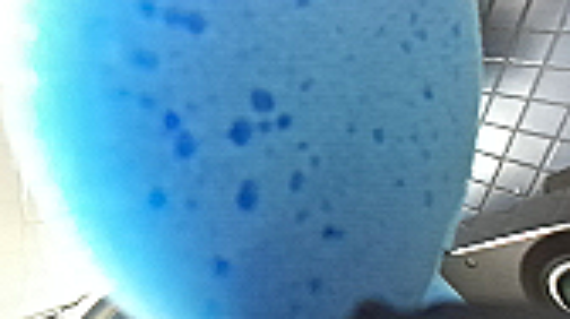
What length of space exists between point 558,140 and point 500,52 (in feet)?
0.545

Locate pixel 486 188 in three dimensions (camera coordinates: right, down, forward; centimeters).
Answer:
(37.0, 4.6, 51.9)

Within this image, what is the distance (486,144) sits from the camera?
51.4 cm

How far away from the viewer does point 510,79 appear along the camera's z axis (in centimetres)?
48.4

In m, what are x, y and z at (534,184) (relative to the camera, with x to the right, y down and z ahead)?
(0.414, 0.037, 0.473)

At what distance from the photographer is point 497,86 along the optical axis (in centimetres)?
49.7

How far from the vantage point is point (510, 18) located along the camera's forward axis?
0.478m

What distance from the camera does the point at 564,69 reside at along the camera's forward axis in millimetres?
439

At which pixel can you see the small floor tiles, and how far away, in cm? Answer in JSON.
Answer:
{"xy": [517, 110], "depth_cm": 48.1}

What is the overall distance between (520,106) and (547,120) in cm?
4.1

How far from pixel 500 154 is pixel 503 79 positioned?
0.125 metres

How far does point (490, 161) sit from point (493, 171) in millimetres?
18

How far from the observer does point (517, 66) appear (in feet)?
1.565

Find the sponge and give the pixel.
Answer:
(252, 154)

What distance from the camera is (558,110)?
44.7 centimetres

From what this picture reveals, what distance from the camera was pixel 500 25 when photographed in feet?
1.601
